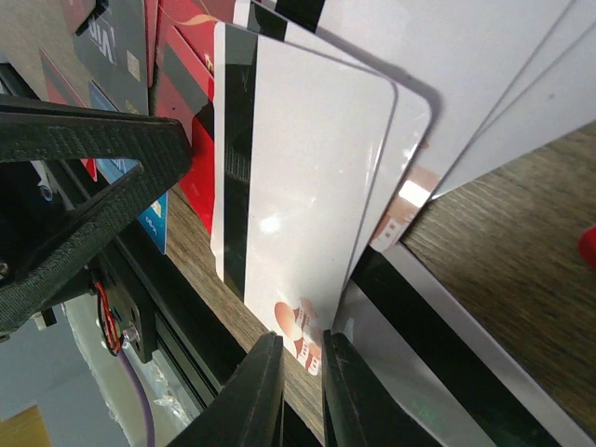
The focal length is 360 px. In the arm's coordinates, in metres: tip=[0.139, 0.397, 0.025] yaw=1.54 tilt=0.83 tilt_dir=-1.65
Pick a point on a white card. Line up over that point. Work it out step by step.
White card: at (307, 177)
Going straight down, the gripper lands at: (321, 341)
Gap right in the picture ≈ -0.003 m
Gap up in the picture ≈ 0.046 m
Picture right, in the arm's axes = (cos(yaw), sin(yaw)) = (cos(1.54), sin(1.54)) = (0.031, 1.000)
Picture up, in the arm's axes = (-sin(yaw), cos(yaw)) = (-1.000, 0.031)
Move = gap right · picture right + gap up · picture up = -0.003 · (0.031, 1.000) + 0.046 · (-1.000, 0.031) = (-0.046, -0.002) m
Goal = tip + move = (0.139, 0.397) + (-0.046, -0.002) = (0.093, 0.395) m
Distance to move = √((-0.046)² + (-0.002)²) = 0.046 m
Lined up before the move (within 0.02 m)? 0.046 ≥ 0.02, so no
